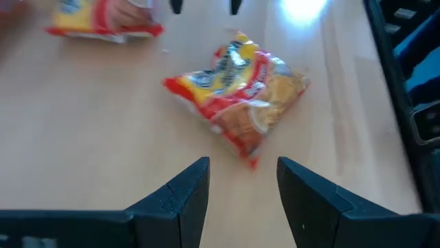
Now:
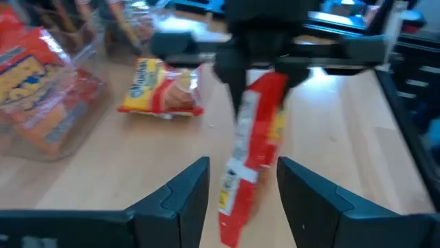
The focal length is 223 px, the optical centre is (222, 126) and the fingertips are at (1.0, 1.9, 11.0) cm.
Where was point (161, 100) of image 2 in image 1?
[106, 17]
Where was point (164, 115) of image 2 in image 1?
[113, 37]
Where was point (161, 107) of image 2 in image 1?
[107, 27]
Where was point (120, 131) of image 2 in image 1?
[52, 58]
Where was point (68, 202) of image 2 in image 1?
out of view
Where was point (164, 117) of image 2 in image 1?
[113, 40]
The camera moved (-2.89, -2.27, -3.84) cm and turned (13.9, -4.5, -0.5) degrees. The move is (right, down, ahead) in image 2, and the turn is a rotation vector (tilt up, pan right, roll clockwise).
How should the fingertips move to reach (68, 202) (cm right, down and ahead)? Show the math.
Match in image 1: out of view, so can't triangulate
Depth ≈ 24.7 cm
Right of the camera ≈ -17.2 cm
Down from the camera ≈ 8.5 cm
Offset = (right, down, depth) − fingertips = (-17.2, 8.5, 24.7) − (1.0, 1.9, 11.0) = (-18.2, 6.6, 13.7) cm
If I closed now, would that point be between the fingertips? no
